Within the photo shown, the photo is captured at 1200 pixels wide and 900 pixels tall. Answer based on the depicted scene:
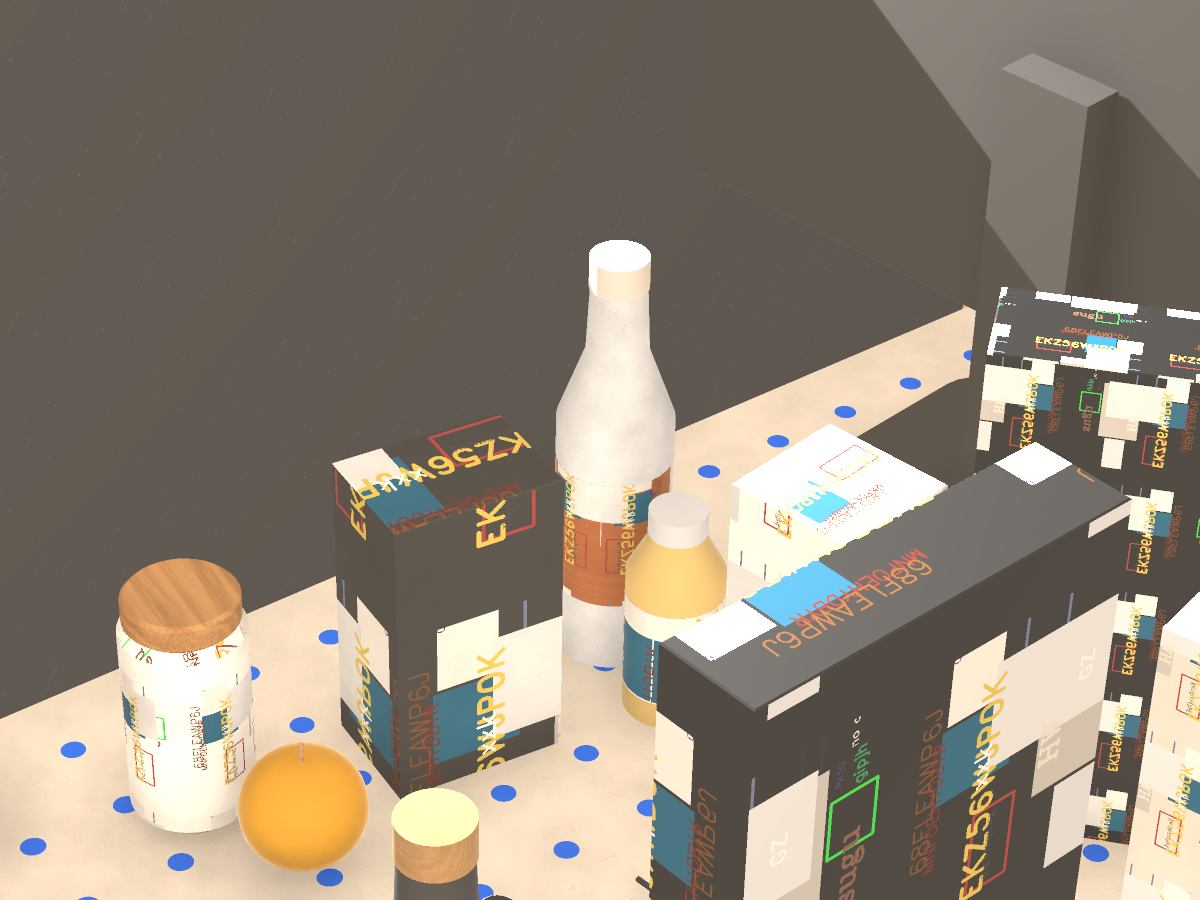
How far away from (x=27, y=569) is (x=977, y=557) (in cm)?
75.1

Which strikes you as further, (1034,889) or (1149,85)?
(1149,85)

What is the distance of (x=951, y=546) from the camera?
1.205 m

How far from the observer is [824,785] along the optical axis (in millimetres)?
1176

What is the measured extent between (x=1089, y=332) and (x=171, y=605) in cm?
43.8

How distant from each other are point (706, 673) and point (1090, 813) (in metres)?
0.431

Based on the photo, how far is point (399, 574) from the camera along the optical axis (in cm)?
145.5

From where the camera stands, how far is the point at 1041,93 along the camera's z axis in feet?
5.128

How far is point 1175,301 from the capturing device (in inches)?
62.58

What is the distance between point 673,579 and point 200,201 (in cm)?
38.5

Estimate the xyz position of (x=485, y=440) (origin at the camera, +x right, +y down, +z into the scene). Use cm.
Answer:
(-5.5, -0.5, 150.3)

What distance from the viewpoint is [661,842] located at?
1.203m

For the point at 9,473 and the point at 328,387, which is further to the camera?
the point at 328,387

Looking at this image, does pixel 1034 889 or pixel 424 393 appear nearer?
pixel 1034 889

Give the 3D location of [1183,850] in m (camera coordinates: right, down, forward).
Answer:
(0.229, 0.157, 1.225)

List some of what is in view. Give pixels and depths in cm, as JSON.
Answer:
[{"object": "jar", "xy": [185, 694], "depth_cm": 145.3}]

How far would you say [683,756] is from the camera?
1169mm

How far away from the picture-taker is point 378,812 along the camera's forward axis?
152.5 centimetres
